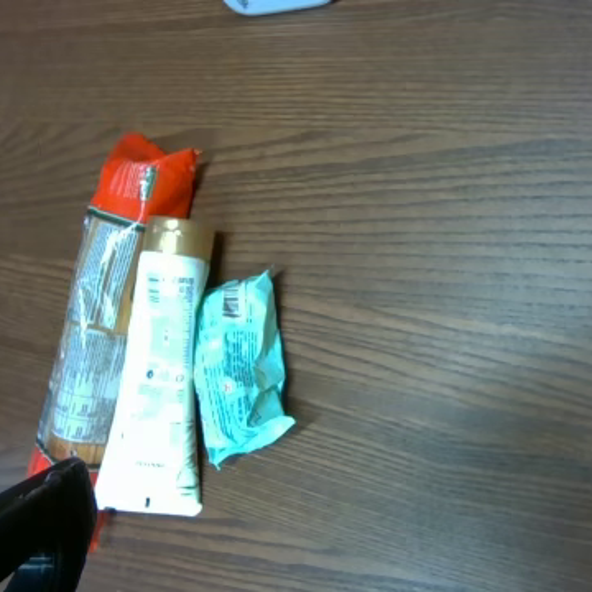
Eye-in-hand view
Operator: What's the sideways correction so the jaws line up with the cream tube at <147, 477>?
A: right 14.4 centimetres
B: left 14.4 centimetres
Robot: B
Operator: What's the sideways correction so the jaws line up with the green packet at <239, 360>?
A: right 7.5 centimetres
B: left 7.5 centimetres
Robot: B
Operator: Looking down the gripper's axis, how far ahead of the tips is the green packet at <239, 360>?
A: 23.2 centimetres
B: 43.2 centimetres
Robot: A
